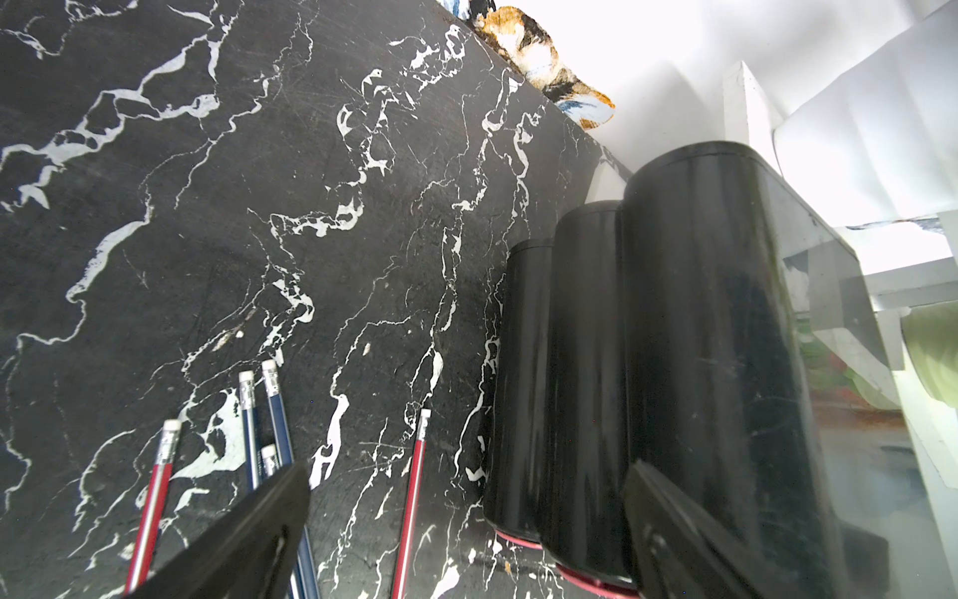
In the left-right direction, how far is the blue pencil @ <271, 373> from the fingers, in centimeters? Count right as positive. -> -11.5
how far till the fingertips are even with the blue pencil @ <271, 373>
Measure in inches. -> 3.6
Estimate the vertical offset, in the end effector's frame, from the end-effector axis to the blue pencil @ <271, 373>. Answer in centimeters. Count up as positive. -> -3.9
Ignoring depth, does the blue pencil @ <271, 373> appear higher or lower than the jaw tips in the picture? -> higher
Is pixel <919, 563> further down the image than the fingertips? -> yes
